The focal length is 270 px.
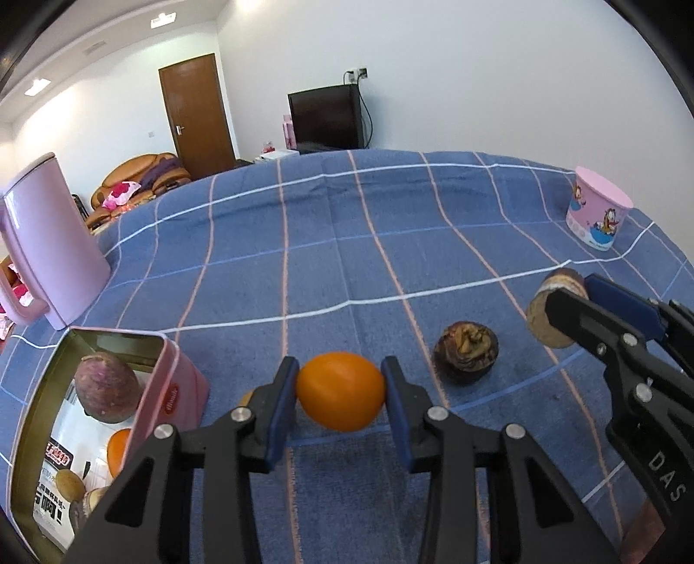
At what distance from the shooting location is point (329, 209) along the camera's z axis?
0.903 feet

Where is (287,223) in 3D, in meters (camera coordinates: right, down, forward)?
(-0.056, -0.078, 0.274)

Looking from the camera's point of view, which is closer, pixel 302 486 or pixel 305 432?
pixel 302 486

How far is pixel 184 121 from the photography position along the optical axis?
2.733 meters

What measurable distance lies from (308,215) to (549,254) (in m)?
0.266

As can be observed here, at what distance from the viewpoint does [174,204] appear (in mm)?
283

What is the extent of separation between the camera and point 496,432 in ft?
0.224

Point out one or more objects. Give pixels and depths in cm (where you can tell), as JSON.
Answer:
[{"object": "brown round fruit", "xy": [466, 357], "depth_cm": 13.0}, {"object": "pink tin", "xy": [174, 391], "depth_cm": 11.4}, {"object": "purplish fruit", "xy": [106, 393]}, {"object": "blue checked cloth", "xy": [347, 243], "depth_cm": 25.0}]

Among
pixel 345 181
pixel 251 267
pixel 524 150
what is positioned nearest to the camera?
pixel 251 267

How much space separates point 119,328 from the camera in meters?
0.192

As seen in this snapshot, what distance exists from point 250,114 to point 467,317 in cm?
350.4

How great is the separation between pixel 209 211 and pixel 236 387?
8.83 inches

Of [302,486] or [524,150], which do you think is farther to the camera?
[524,150]

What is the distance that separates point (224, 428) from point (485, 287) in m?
0.202

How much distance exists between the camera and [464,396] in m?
0.132

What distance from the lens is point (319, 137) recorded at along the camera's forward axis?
5.171ft

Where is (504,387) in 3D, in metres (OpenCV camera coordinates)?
(0.099, 0.054, 0.130)

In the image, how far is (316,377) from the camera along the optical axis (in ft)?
0.338
